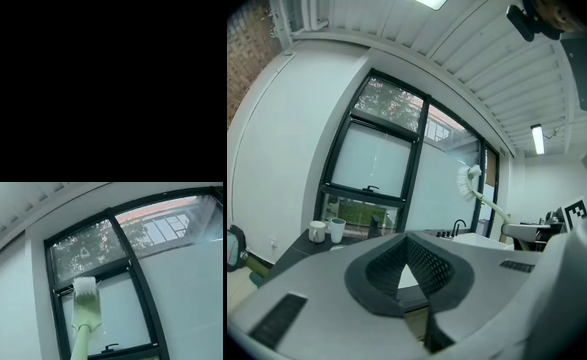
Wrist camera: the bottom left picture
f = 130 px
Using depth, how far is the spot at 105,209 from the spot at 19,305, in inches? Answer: 69.2 in
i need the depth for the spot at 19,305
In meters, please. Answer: 1.159 m
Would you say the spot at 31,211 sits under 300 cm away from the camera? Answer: yes
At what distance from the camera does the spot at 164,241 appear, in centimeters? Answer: 162.9 cm
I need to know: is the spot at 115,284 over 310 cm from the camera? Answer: no
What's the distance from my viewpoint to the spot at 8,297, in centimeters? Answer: 127.2 cm
